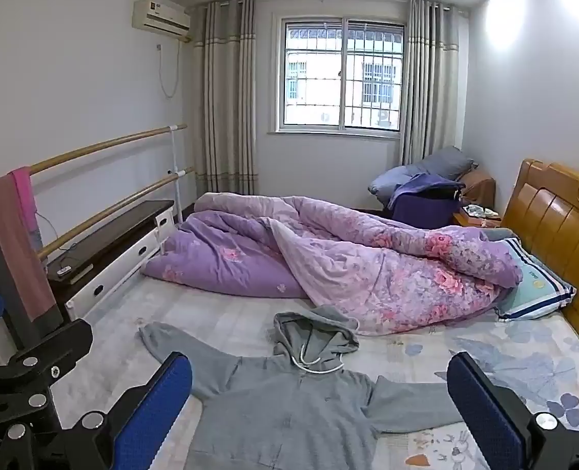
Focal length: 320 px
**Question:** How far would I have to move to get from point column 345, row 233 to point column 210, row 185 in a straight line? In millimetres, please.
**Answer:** 2621 millimetres

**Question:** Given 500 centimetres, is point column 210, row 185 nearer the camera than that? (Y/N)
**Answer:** Y

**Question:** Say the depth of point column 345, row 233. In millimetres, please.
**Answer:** 1567 millimetres

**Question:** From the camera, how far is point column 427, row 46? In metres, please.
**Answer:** 2.840 metres

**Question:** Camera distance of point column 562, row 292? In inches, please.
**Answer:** 41.1 inches

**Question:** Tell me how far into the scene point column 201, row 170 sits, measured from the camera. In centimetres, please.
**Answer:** 378.2 centimetres

